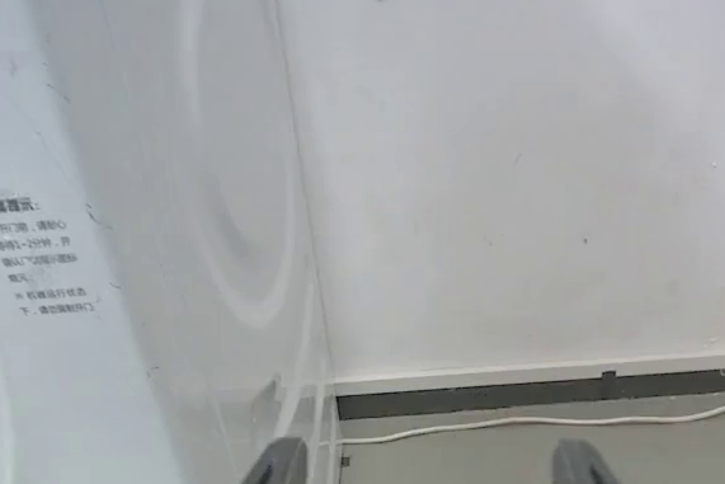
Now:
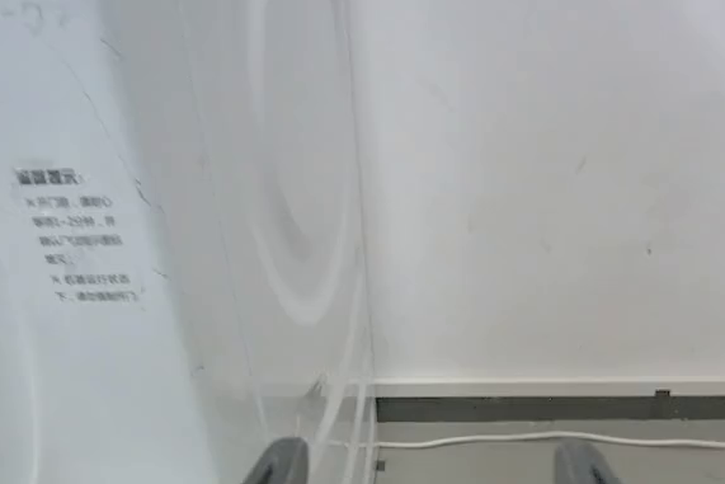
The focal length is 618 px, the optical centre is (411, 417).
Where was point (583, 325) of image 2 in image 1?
[529, 315]
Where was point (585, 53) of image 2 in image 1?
[510, 58]
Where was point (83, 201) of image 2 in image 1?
[40, 225]
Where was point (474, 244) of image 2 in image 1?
[419, 243]
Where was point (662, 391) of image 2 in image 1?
[608, 372]
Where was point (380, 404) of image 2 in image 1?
[341, 402]
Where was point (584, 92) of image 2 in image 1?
[512, 94]
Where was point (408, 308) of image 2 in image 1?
[360, 307]
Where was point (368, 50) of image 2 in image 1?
[304, 63]
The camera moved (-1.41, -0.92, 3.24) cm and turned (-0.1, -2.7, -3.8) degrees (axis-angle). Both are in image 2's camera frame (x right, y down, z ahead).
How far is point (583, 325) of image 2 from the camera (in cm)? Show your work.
Same point in image 1: (529, 315)
Lens distortion: small
With the camera's turn undone = (529, 315) rotated by (0.1, 2.7, 3.8) degrees = (566, 322)
Shift in x = 566 - 583 = -17 px
Pixels from centre = 566 - 411 = 155 px
Depth = (focal length * move right - pixels from centre * move ahead) / shift = (618 * (-1.41) - 155 * 3.24) / (-17) = (-871.38 - 502.2) / (-17) = -1373.58 / (-17) = 80.8 cm
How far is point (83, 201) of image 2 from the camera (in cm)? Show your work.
Same point in image 1: (40, 225)
Lens distortion: small
With the camera's turn undone = (40, 225) rotated by (0.1, 2.7, 3.8) degrees = (91, 206)
Shift in x = 91 - 83 = 8 px, too small to triangulate
Depth by eye ≈ 20.3 cm
